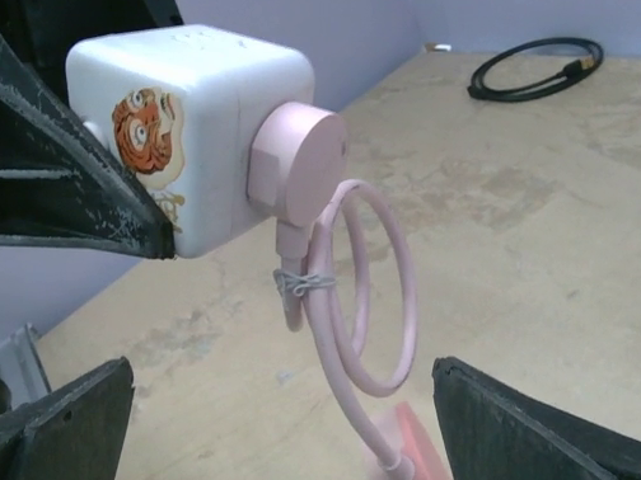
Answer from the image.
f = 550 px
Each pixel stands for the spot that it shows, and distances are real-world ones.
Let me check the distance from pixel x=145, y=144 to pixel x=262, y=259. 455 millimetres.
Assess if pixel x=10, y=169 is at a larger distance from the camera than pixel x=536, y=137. No.
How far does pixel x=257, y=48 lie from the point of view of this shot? 173 millimetres.
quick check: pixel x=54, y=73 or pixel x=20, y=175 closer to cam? Pixel x=20, y=175.
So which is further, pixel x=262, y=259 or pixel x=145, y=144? Pixel x=262, y=259.
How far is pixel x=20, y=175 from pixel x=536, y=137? 533 millimetres.
